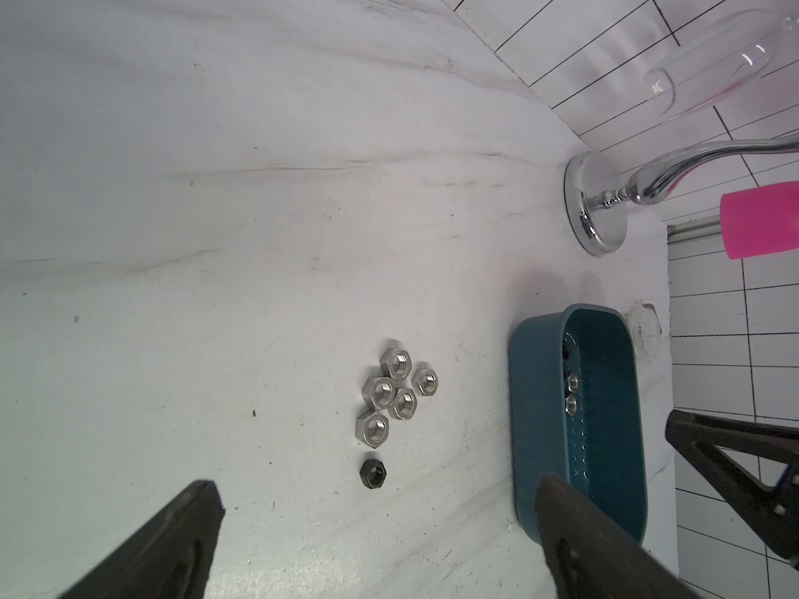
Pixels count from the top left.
Q1. what's the side-to-side gap from the fingers to the small silver nut at (372, 421)
Give it in centimetres.
A1. right: 0.9 centimeters

Q2. Measured only along the gripper's pointing direction, how far away from the fingertips is the small silver nut at (372, 421)?
a) 14.1 centimeters b) 8.0 centimeters
A2. a

Q3. How far are the pincers' tips from the black nut at (372, 468)?
a) 12.8 centimeters b) 18.4 centimeters
A3. b

